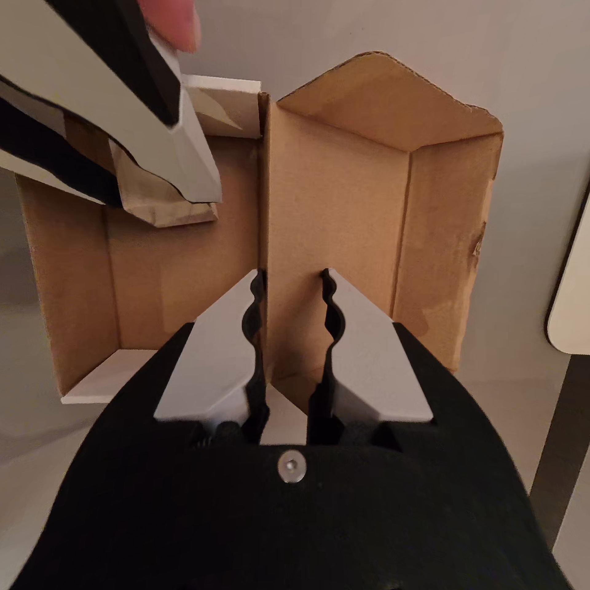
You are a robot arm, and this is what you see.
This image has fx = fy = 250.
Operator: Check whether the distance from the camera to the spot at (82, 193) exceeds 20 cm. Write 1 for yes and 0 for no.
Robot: 0
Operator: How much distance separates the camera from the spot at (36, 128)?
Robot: Approx. 9.0 cm.
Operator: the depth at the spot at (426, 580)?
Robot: Approx. 3.7 cm.
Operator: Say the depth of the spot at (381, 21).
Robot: Approx. 15.2 cm.
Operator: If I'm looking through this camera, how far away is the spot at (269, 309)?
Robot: Approx. 13.7 cm.
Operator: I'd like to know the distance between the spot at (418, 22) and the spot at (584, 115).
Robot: Approx. 13.4 cm.
